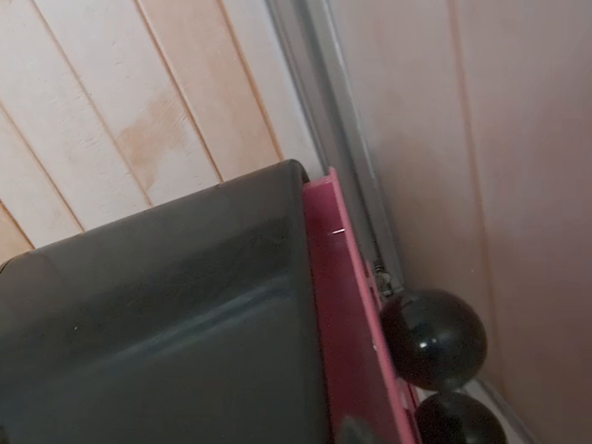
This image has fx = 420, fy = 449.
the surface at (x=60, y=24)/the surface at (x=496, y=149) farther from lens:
The surface at (x=60, y=24).
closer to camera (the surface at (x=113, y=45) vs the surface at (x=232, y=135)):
The surface at (x=113, y=45).
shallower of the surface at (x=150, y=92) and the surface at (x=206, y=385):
The surface at (x=206, y=385).
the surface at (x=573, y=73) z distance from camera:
5.8 inches.
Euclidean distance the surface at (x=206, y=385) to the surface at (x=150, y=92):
9.6 inches.
